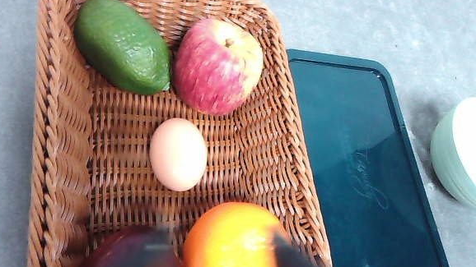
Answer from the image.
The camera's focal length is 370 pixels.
**Question:** Cropping away the upper part of the picture bit by bit, which of the egg near <178, 149> or the orange fruit near <230, 262> is the last to remain?
**Answer:** the orange fruit

**Question:** Of the apple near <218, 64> and the green fruit near <118, 42>, how many sit further right in the photo than the green fruit near <118, 42>: none or one?
**Answer:** one

**Question:** Suppose a calibration error shifted a marker from the apple to the green fruit near <118, 42>. In which direction is the shift, right or left?
**Answer:** left

**Question:** Which side edge of the image is the basket near <95, 186> close to, right or left?
**Answer:** left

